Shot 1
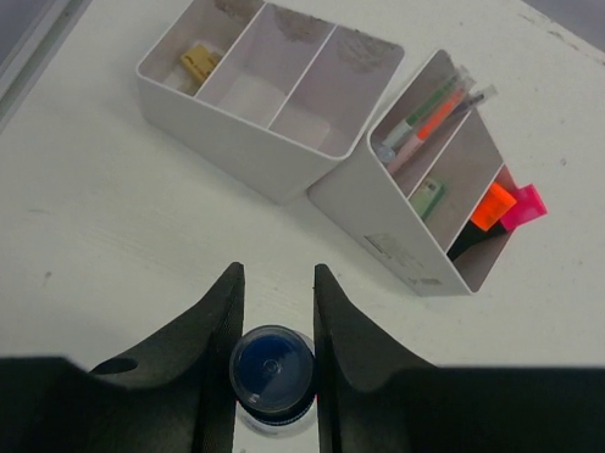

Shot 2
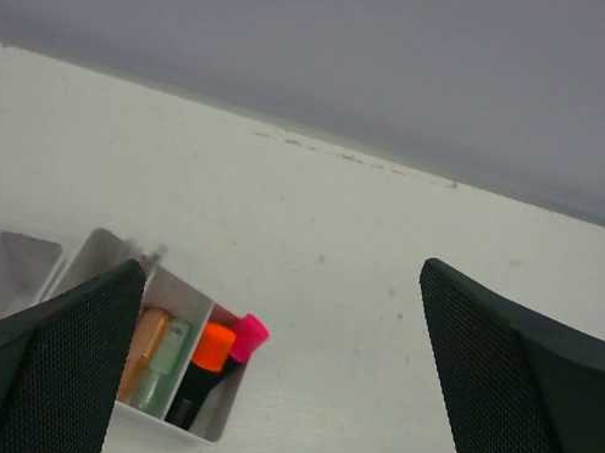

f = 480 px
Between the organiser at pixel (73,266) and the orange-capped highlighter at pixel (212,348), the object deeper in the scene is the orange-capped highlighter.
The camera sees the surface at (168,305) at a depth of 41 cm.
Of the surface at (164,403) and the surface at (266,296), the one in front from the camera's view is the surface at (164,403).
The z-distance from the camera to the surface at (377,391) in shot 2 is 48 cm.
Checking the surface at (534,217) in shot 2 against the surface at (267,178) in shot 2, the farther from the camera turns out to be the surface at (534,217) in shot 2.
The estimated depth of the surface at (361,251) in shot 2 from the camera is 55 cm.
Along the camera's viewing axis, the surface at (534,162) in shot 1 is 48 cm out.
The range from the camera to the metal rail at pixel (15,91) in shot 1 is 37 cm.
